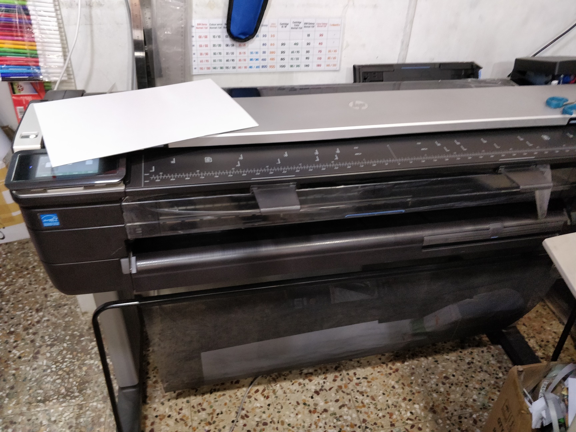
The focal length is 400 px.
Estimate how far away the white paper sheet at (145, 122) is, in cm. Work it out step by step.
Edge pixels: (42, 136), (232, 98)
Actual size ~ 39.2 cm
Size in pixels = sqrt((232 - 42)**2 + (136 - 98)**2) = 194 px
Distance = focal length * actual size / size in pixels = 400 * 39.2 / 194 = 80.8 cm
